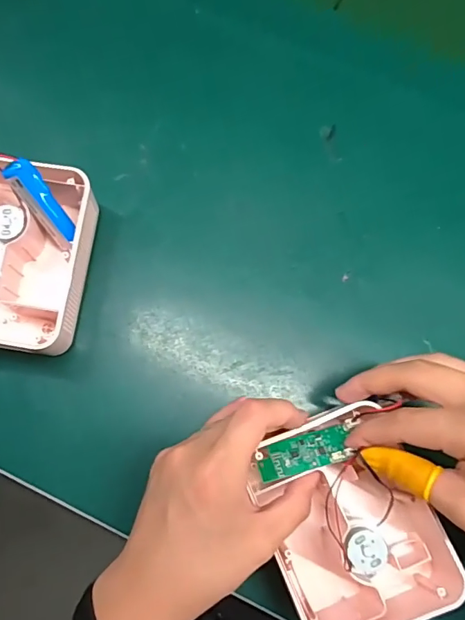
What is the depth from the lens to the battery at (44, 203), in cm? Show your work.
Edges: (7, 165), (74, 233)
Real size across the view ≈ 6.6 cm
Apparent size = √((74 - 7)² + (233 - 165)²) = 95 px
Focal length ≈ 460 px
Depth = focal length · real size / apparent size = 460 · 6.6 / 95 = 32.0 cm
